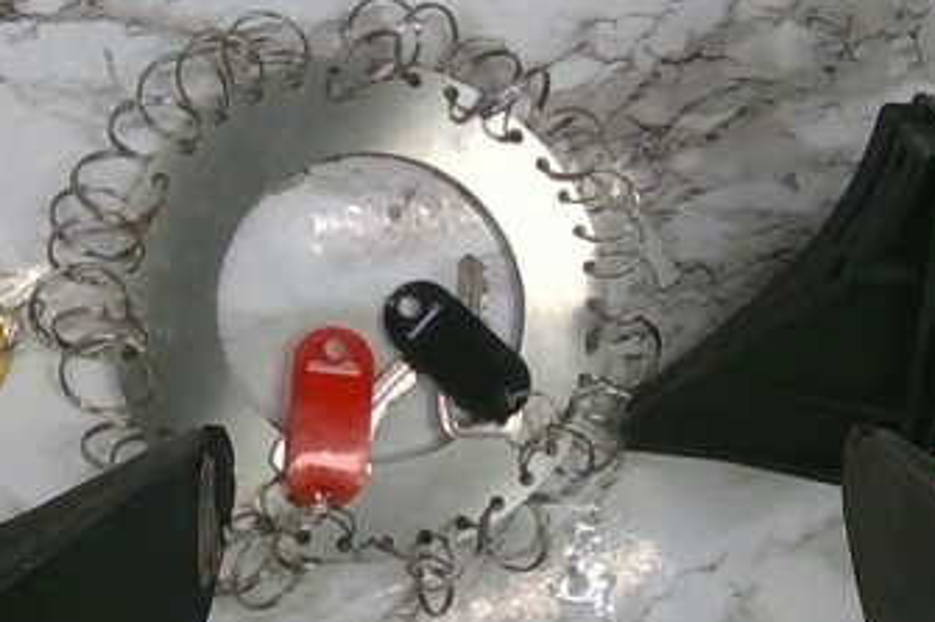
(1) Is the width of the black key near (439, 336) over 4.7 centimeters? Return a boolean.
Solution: false
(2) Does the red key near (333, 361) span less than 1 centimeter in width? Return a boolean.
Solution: false
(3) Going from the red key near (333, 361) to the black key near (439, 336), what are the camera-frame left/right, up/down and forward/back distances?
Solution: right: 2.7 centimeters, up: 0.7 centimeters and forward: 1.2 centimeters
